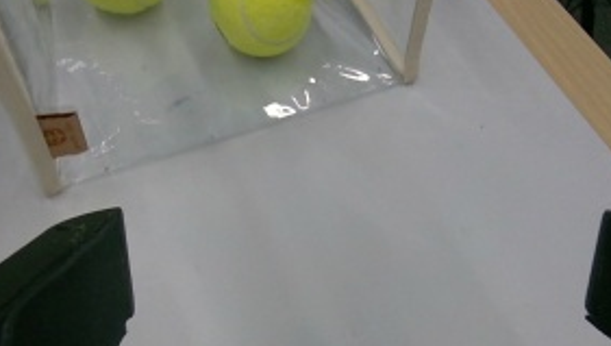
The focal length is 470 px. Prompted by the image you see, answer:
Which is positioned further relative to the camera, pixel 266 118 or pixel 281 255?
pixel 266 118

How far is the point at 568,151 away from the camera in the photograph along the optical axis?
33.1 centimetres

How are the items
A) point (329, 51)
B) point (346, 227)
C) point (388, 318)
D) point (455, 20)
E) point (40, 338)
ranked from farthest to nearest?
point (455, 20) → point (329, 51) → point (346, 227) → point (388, 318) → point (40, 338)

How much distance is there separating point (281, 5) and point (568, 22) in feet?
0.974

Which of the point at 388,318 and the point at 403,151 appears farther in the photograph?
the point at 403,151

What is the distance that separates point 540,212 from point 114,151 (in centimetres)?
27.0

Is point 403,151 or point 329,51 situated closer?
point 403,151

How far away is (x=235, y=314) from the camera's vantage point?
0.245 metres

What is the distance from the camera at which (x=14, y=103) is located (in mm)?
208

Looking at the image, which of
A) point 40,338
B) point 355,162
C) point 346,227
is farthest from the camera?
point 355,162

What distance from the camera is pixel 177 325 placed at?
239mm

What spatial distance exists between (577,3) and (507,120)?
1.431m

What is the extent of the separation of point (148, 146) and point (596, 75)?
372 millimetres

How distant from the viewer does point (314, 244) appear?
0.270 metres

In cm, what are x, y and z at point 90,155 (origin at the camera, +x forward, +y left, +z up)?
(28.0, 12.6, 1.0)

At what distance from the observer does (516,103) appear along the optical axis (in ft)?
1.140

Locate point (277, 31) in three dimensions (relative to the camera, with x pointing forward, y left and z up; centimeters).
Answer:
(30.1, 1.7, 8.8)

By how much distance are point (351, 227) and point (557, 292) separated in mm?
130

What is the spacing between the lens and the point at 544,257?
0.285 metres

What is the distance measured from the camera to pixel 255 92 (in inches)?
12.59

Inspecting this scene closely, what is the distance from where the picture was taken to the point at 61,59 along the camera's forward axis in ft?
1.028

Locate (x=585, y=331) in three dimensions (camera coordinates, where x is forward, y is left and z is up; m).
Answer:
(0.265, -0.163, -0.092)

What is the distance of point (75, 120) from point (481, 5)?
0.331 m
